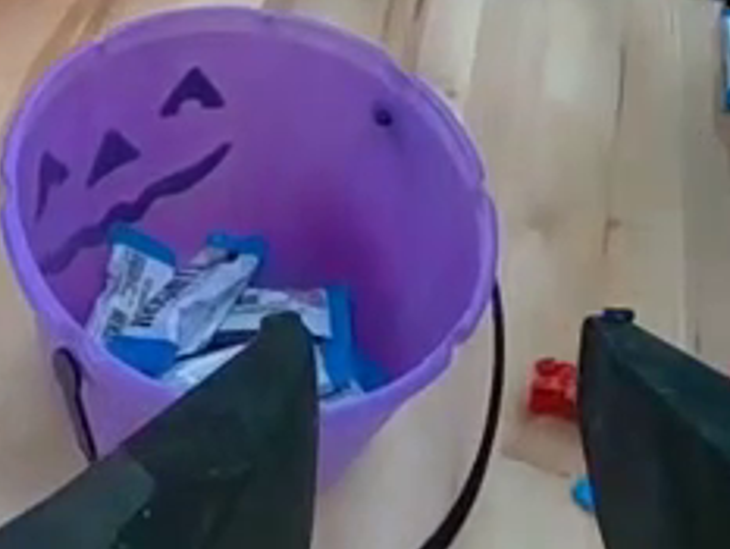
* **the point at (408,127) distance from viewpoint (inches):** 16
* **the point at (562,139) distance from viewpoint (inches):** 23
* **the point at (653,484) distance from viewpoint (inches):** 3
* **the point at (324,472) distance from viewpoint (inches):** 16
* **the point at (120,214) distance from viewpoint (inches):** 18
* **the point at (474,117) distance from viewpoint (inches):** 23
